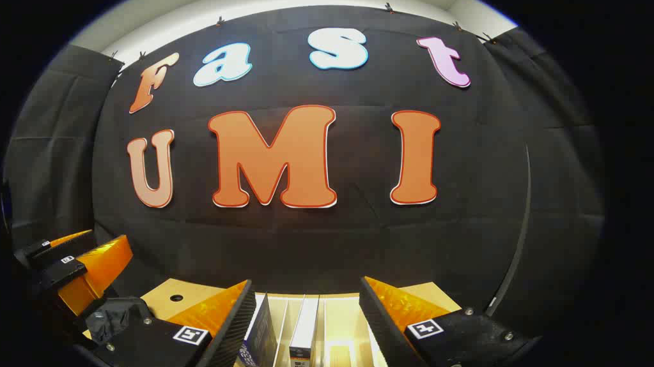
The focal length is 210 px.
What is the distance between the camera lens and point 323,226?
561mm

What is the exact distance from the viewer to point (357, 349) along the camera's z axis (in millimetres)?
343

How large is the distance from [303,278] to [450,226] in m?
0.521

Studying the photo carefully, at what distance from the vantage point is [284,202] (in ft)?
1.784

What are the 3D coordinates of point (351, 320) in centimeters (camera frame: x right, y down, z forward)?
(7.3, 36.5, 38.4)

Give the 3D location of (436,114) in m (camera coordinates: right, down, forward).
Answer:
(0.329, -0.234, 0.517)

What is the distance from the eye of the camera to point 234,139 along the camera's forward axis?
1.705 ft

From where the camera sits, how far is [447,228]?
569mm

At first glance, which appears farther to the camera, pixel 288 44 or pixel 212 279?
pixel 212 279

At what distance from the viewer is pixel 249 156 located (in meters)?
0.524

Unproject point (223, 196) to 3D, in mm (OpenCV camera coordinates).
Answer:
(-302, 39, 548)

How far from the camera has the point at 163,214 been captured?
1.860 ft

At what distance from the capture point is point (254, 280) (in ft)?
2.025

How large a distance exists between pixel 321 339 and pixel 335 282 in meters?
0.251

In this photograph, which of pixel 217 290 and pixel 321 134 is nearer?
pixel 321 134

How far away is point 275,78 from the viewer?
0.515m

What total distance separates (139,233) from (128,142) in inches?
17.73

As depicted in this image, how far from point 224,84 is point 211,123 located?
156 millimetres

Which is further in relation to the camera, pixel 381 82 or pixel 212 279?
pixel 212 279

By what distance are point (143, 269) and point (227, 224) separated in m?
0.645

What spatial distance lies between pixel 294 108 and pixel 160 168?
51.0 cm
